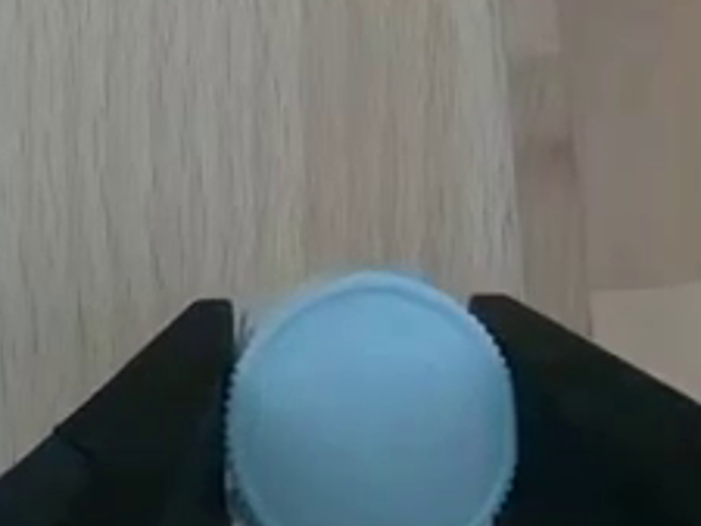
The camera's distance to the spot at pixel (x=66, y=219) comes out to 14.2 centimeters.
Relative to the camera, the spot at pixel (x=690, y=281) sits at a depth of 20.8 centimeters.
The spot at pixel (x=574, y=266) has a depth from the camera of 20.4 centimeters.
